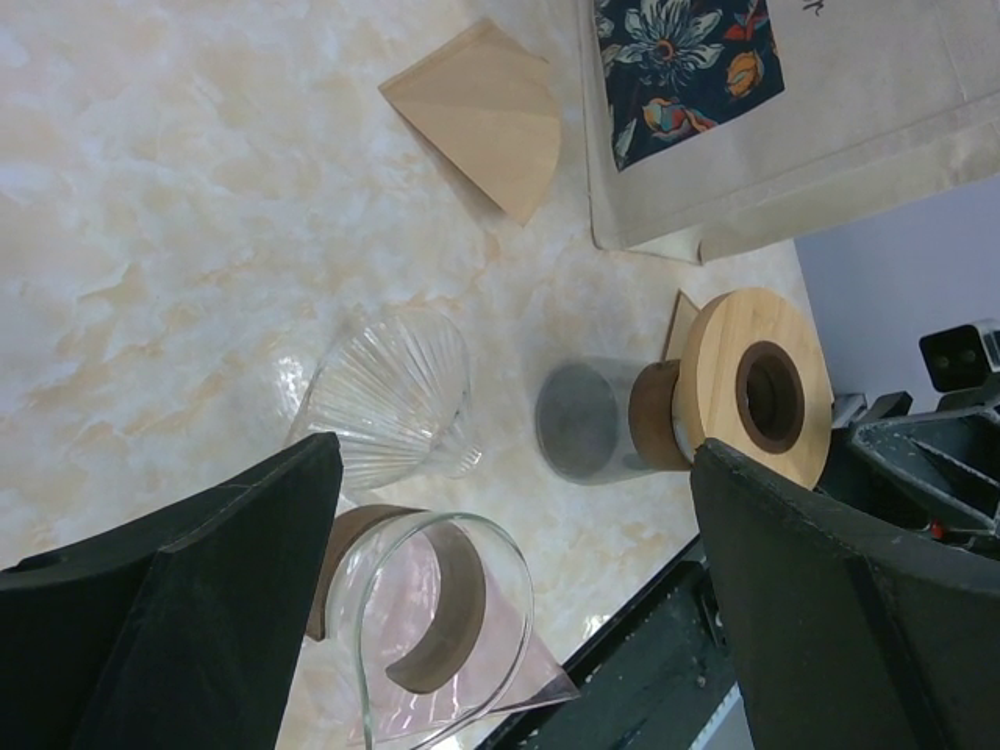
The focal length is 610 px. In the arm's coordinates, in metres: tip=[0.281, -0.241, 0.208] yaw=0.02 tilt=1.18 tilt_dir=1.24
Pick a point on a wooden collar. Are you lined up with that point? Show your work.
Wooden collar: pixel (438, 625)
Spot straight below the gripper: (263, 471)
Offset right in the picture: about 0.049 m
Offset up in the picture: about -0.064 m
Picture right, in the arm's axes = (cos(yaw), sin(yaw)) = (cos(0.02), sin(0.02)) = (1.000, 0.020)
Picture up, in the arm's axes = (-sin(yaw), cos(yaw)) = (-0.020, 1.000)
Move = offset right * picture right + offset up * picture up = 0.049 * (1.000, 0.020) + (-0.064) * (-0.020, 1.000) = (0.050, -0.063) m
Goal = tip + move = (0.281, -0.241) + (0.050, -0.063) = (0.331, -0.304) m
Length of the move = sqrt(0.050^2 + (-0.063)^2) = 0.080 m
Lined up (within 0.02 m)? 0.080 >= 0.02, so no
